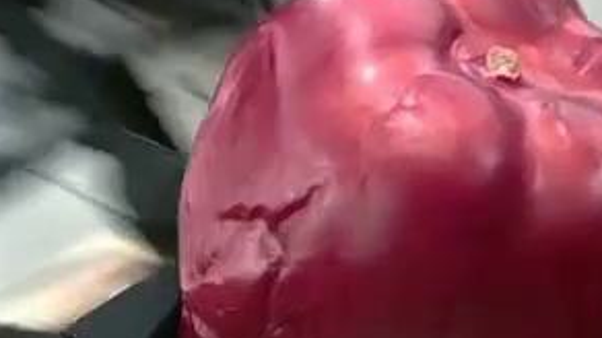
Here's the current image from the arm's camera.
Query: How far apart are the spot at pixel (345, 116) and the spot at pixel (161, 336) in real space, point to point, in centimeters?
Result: 3.4 cm
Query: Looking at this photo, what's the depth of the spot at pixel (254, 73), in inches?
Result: 3.1 in
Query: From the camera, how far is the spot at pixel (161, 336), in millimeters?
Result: 79 mm
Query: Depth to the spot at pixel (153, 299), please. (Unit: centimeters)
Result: 8.5 cm
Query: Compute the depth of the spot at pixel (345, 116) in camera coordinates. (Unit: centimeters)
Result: 6.9 cm
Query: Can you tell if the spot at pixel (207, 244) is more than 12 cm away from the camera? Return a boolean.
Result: False
